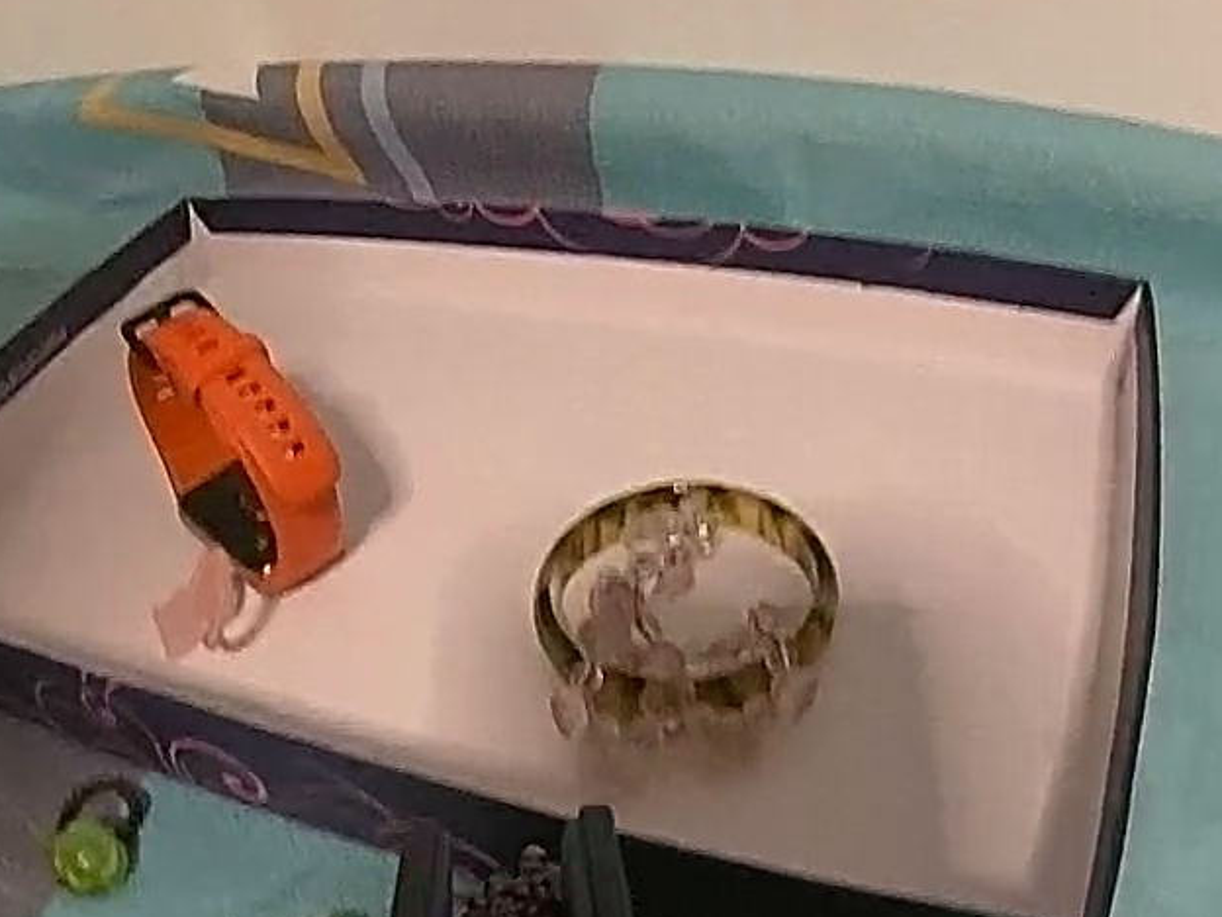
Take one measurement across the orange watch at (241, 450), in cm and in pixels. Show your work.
Actual span ~ 6.9 cm
Opposite edges: (160, 302), (311, 577)
Span in pixels = sqrt((311 - 160)**2 + (577 - 302)**2) = 314 px
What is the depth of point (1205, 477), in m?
0.250
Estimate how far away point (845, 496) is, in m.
0.267
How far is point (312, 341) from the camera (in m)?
0.353
